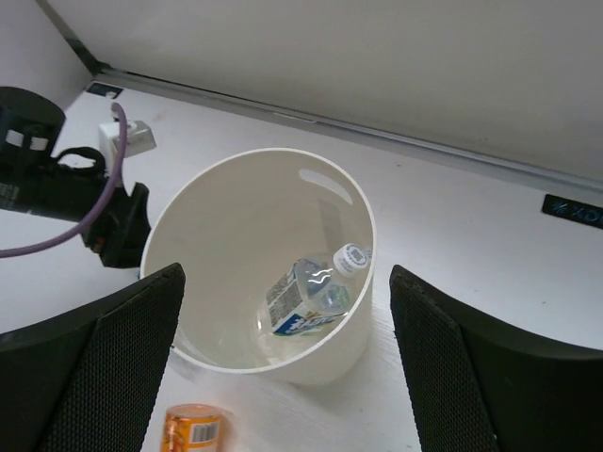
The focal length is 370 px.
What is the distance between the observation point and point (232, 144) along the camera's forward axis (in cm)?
68.5

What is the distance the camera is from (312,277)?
14.97 inches

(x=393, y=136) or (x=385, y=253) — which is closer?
(x=385, y=253)

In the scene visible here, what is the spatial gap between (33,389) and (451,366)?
87mm

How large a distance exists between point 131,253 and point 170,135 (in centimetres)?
38.5

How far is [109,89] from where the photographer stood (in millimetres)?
860

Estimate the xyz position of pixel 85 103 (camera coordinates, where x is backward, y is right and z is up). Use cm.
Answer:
(-85.5, -50.7, 30.1)

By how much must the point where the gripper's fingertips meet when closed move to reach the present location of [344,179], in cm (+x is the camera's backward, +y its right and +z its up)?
(-15.9, 4.2, 6.0)

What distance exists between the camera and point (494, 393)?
0.067 meters

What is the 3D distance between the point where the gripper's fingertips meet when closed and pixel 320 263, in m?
0.243

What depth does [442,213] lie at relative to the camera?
53.1 centimetres

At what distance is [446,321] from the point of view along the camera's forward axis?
89mm

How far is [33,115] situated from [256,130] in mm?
396

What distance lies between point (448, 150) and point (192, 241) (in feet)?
1.432

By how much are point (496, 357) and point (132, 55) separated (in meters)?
0.957

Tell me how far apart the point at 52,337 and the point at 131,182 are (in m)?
0.689

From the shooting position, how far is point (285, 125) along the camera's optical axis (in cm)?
68.6

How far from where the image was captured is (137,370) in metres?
0.108

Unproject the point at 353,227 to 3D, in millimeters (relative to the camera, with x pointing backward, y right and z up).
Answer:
(-354, 50, 4)

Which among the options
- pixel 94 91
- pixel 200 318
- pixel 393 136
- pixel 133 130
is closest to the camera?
pixel 200 318

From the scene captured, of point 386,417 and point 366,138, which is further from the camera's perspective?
point 366,138

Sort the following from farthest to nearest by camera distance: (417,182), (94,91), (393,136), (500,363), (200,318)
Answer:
(94,91) → (393,136) → (417,182) → (200,318) → (500,363)

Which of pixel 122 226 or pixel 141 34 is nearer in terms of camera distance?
pixel 122 226

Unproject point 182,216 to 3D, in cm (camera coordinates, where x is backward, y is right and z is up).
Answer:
(-33.9, -11.0, 1.4)

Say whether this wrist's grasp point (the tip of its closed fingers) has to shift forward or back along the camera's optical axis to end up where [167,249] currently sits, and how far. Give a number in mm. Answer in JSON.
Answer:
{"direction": "forward", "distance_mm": 180}

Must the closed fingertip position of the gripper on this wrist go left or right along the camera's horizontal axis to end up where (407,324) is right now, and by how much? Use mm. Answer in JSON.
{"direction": "right", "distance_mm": 41}

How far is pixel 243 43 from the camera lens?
0.620 meters
